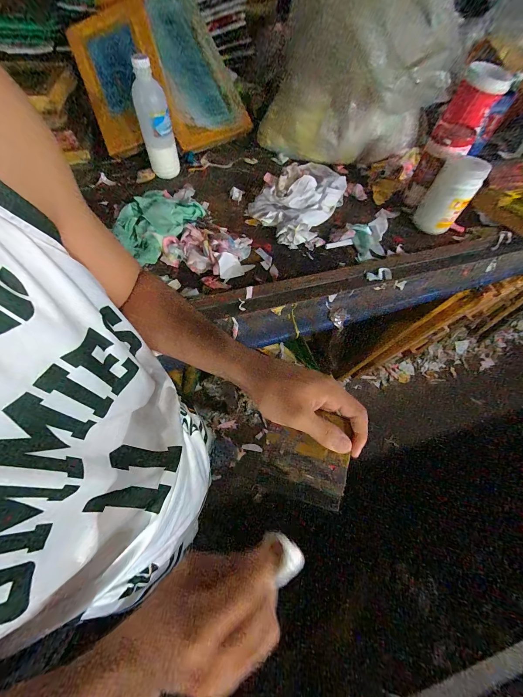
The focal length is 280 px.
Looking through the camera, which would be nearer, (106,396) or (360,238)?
(106,396)

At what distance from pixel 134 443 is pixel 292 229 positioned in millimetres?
604

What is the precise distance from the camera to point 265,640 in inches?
7.91

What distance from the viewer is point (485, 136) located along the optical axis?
921 millimetres

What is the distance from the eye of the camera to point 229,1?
107.6 cm

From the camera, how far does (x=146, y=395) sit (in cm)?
32.6

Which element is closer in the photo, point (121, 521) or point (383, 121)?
point (121, 521)

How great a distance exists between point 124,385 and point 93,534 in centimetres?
13.9

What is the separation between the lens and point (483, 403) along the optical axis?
1.595 metres

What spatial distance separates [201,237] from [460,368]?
179.4 centimetres

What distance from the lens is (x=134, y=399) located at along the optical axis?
302 millimetres

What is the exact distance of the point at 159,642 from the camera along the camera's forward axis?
195mm

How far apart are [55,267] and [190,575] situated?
259mm

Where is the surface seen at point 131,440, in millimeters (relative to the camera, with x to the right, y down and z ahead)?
(-141, 100, 300)

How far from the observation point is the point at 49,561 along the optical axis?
0.221 metres

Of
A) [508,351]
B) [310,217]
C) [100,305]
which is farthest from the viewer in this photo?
[508,351]

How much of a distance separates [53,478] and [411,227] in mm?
920

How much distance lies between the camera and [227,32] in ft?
3.651

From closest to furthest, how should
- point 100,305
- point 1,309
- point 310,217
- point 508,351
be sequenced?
1. point 1,309
2. point 100,305
3. point 310,217
4. point 508,351

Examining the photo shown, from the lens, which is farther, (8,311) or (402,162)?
(402,162)

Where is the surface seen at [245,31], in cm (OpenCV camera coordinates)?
(-6.1, -121.0, 105.5)

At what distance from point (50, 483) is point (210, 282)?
498 mm

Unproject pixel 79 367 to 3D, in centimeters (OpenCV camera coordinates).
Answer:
(-14.3, 1.5, 21.8)
